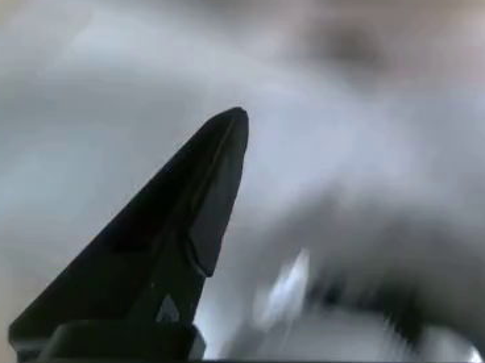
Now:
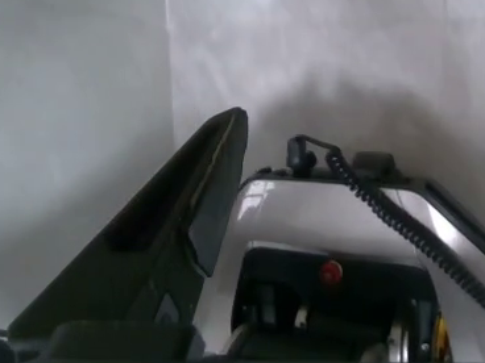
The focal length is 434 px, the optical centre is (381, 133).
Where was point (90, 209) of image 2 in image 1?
out of view
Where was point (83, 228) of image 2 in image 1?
out of view
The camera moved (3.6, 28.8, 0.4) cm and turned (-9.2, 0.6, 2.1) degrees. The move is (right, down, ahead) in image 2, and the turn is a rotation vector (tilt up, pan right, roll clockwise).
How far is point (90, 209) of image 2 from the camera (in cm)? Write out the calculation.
Same point in image 1: out of view, so can't triangulate
Depth ≈ 75.4 cm
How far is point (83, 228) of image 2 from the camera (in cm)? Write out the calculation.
Same point in image 1: out of view, so can't triangulate
Depth ≈ 74.6 cm
